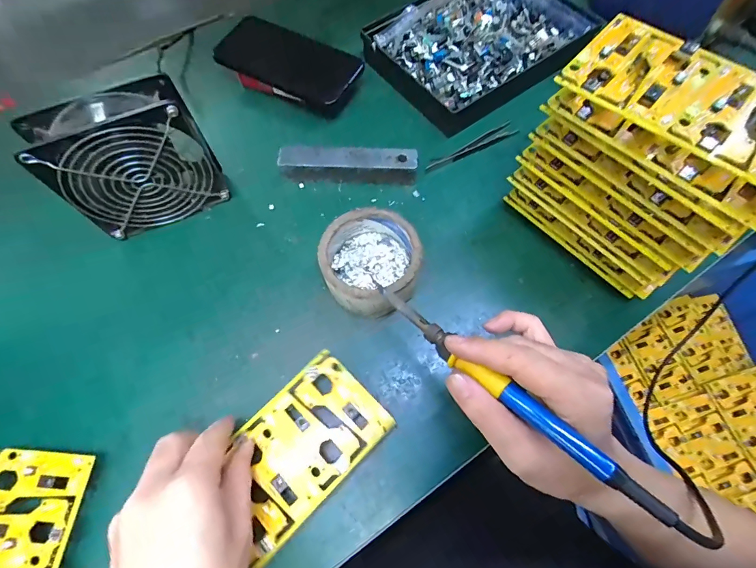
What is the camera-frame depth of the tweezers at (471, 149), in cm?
40.8
